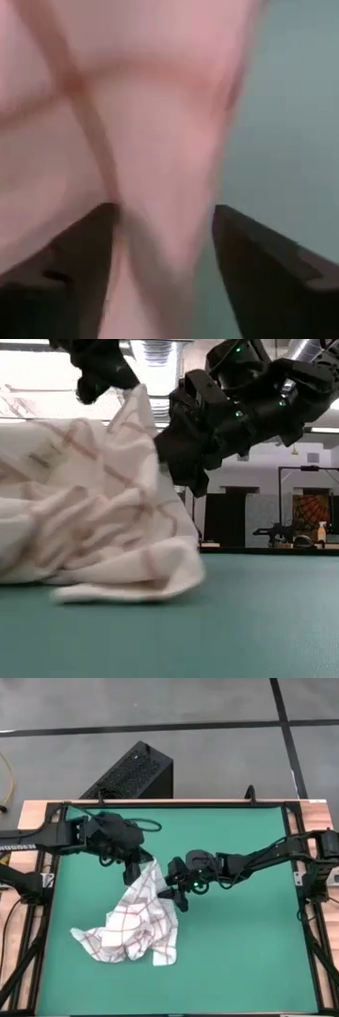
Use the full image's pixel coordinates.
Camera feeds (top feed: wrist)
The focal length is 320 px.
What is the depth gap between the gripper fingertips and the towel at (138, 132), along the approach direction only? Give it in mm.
7
